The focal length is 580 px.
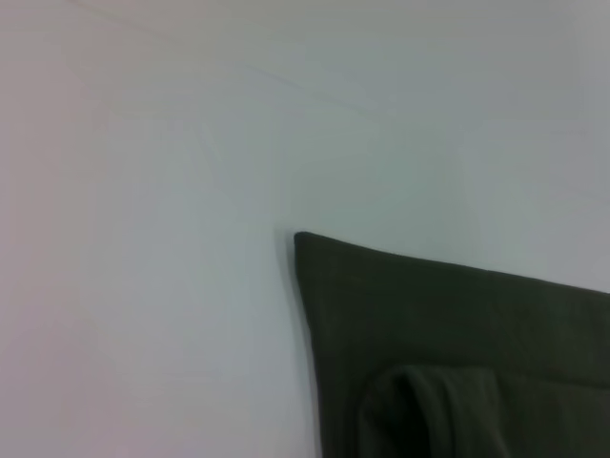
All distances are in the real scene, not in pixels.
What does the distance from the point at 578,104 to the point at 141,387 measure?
1.262ft

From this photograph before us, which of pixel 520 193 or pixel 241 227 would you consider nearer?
pixel 241 227

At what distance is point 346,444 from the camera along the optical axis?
0.698 feet

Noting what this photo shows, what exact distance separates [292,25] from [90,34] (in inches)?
4.61

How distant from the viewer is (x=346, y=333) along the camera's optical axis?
0.235 metres

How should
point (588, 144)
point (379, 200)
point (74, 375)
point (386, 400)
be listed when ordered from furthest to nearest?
point (588, 144) → point (379, 200) → point (386, 400) → point (74, 375)

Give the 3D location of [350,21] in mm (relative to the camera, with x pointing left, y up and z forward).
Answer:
(-32, 129, 359)

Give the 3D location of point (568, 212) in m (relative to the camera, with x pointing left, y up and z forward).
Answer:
(-0.163, 0.012, 0.354)

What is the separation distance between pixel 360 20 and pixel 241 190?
17.2 cm

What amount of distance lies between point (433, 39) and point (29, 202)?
0.287 meters

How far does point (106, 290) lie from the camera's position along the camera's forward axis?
203mm

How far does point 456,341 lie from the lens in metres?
0.257

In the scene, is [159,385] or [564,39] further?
[564,39]

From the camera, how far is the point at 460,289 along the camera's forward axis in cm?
27.5

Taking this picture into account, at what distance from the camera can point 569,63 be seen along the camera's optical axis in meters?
0.468

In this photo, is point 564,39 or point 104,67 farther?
point 564,39

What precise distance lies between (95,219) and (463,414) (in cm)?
15.9

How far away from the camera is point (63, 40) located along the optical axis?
0.826 feet

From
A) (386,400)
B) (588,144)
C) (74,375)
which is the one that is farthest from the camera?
(588,144)

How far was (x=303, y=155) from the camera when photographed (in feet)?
0.921

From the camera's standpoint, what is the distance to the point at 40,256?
199mm

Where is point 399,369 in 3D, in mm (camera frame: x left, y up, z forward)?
(-40, -54, 229)

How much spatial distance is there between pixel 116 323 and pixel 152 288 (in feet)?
0.061
